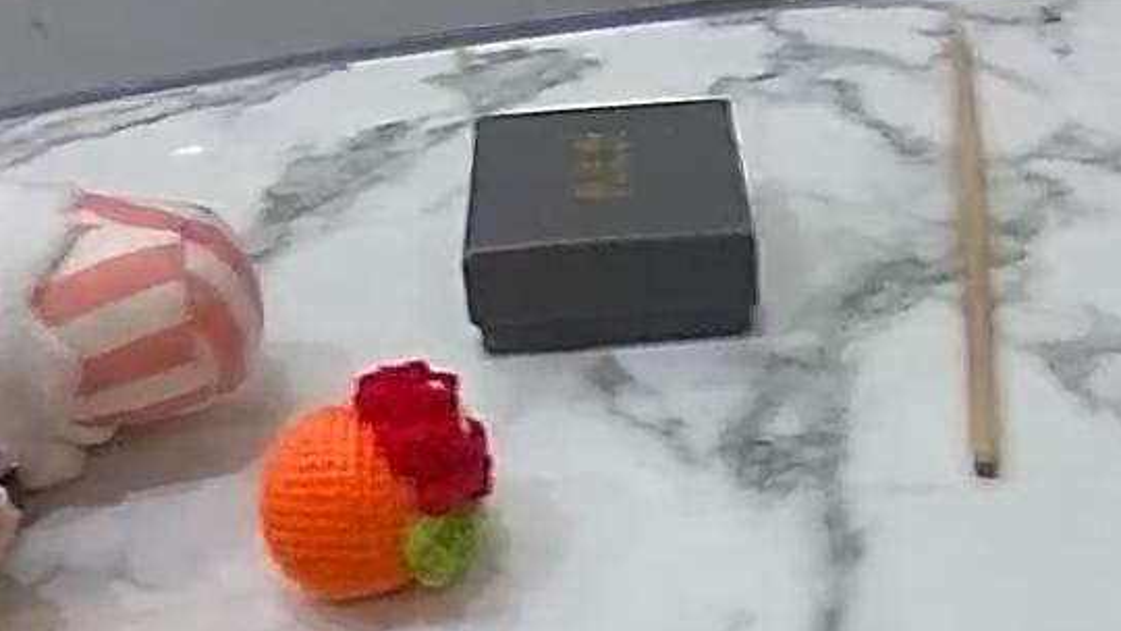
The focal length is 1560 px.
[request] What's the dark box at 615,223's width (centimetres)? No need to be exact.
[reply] approximately 7 centimetres
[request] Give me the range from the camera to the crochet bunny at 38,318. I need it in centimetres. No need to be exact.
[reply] approximately 35 centimetres
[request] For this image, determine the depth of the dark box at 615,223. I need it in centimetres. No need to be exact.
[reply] approximately 39 centimetres
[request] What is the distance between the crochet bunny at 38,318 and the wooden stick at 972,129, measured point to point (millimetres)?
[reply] approximately 290 millimetres
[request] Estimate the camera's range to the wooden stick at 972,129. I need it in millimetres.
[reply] approximately 471 millimetres
